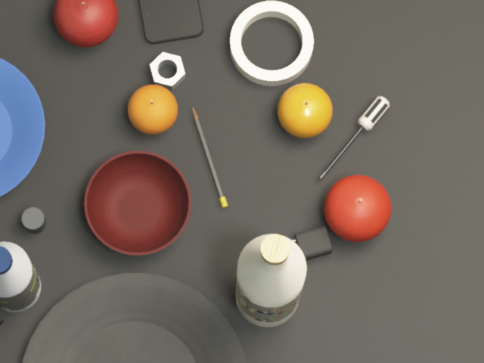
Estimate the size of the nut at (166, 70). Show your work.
True size ≈ 4.7 cm
Edge pixels: (162, 53), (172, 89)
Apparent size = √((172 - 162)² + (89 - 53)²) = 37 px
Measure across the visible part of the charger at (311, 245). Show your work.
True size ≈ 3.4 cm
Edge pixels: (307, 230), (315, 257)
Apparent size = √((315 - 307)² + (257 - 230)²) = 28 px
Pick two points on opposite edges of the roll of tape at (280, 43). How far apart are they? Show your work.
True size ≈ 10.0 cm
Edge pixels: (230, 43), (312, 43)
Apparent size = 312 - 230 = 82 px
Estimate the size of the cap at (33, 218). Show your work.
True size ≈ 3.3 cm
Edge pixels: (28, 209), (40, 232)
Apparent size = √((40 - 28)² + (232 - 209)²) = 26 px
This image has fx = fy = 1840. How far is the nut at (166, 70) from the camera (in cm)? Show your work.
Distance = focal length × true size / apparent size = 1840 × 4.7 / 37 = 233.7 cm
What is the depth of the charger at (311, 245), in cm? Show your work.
Distance = focal length × true size / apparent size = 1840 × 3.4 / 28 = 223.4 cm
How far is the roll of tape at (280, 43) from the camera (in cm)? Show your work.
Distance = focal length × true size / apparent size = 1840 × 10.0 / 82 = 224.4 cm
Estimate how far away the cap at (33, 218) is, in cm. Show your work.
Distance = focal length × true size / apparent size = 1840 × 3.3 / 26 = 233.5 cm
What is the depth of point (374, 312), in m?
2.197
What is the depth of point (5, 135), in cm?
223.5
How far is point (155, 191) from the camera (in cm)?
222.2
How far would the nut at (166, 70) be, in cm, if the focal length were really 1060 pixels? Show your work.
Distance = focal length × true size / apparent size = 1060 × 4.7 / 37 = 134.6 cm
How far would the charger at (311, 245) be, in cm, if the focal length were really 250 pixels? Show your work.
Distance = focal length × true size / apparent size = 250 × 3.4 / 28 = 30.4 cm
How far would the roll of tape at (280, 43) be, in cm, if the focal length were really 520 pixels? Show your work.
Distance = focal length × true size / apparent size = 520 × 10.0 / 82 = 63.4 cm
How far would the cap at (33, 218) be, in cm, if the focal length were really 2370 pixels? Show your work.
Distance = focal length × true size / apparent size = 2370 × 3.3 / 26 = 300.8 cm
